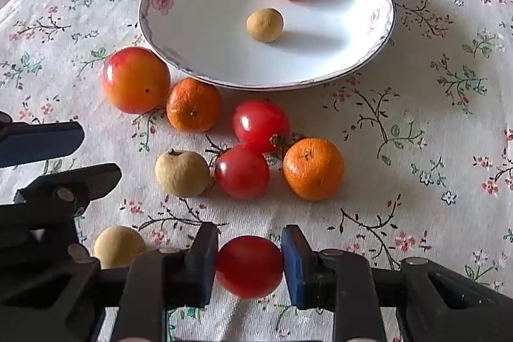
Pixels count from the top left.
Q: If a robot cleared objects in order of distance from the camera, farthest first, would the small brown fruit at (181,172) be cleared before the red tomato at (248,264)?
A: Yes
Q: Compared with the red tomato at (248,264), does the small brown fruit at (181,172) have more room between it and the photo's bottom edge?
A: Yes
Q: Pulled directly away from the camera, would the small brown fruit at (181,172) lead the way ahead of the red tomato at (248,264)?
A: Yes
